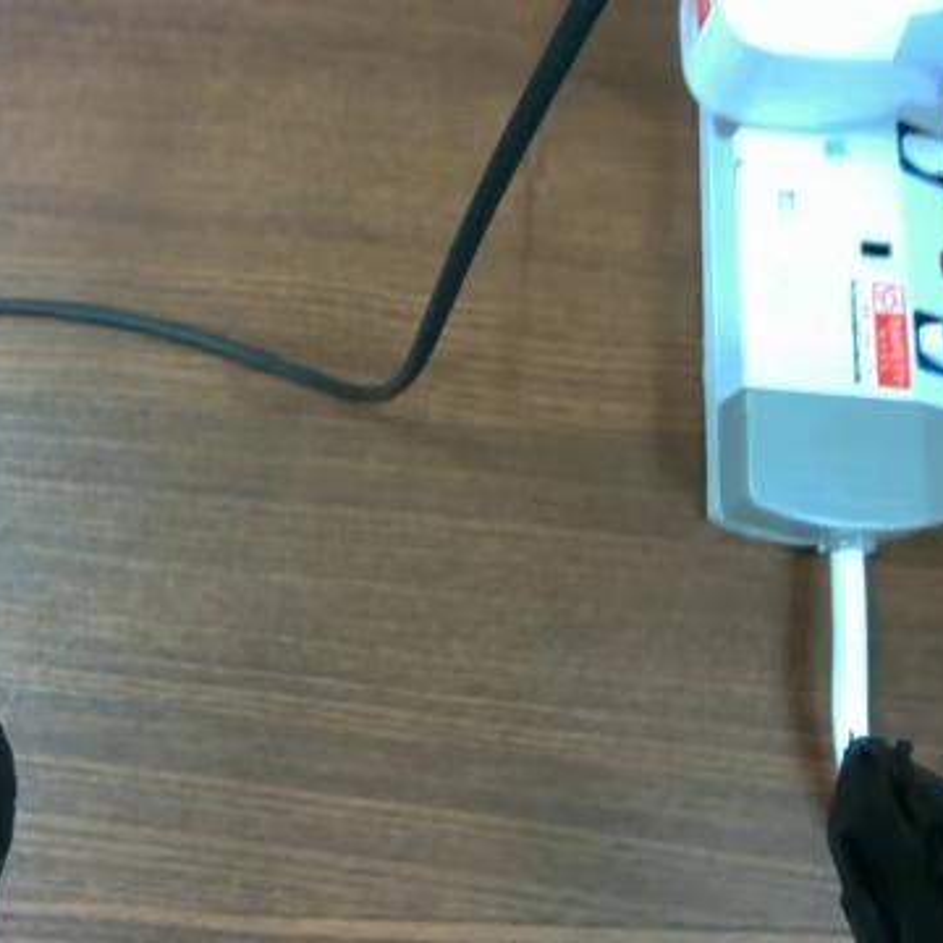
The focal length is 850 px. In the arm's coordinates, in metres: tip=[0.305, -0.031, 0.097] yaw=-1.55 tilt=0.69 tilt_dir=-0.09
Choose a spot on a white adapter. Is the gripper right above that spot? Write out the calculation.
White adapter: pixel (826, 77)
Spot straight below the gripper: (383, 732)
Offset right in the picture ~ 0.097 m
Offset up in the picture ~ 0.147 m
Picture right, in the arm's axes = (cos(yaw), sin(yaw)) = (cos(-1.55), sin(-1.55)) = (0.021, -1.000)
Picture up, in the arm's axes = (-sin(yaw), cos(yaw)) = (1.000, 0.021)
Move = offset right * picture right + offset up * picture up = 0.097 * (0.021, -1.000) + 0.147 * (1.000, 0.021) = (0.149, -0.094) m
Goal = tip + move = (0.305, -0.031) + (0.149, -0.094) = (0.454, -0.125) m
Length of the move = sqrt(0.149**2 + (-0.094)**2) = 0.176 m
Lined up (within 0.02 m)? 0.176 >= 0.02, so no
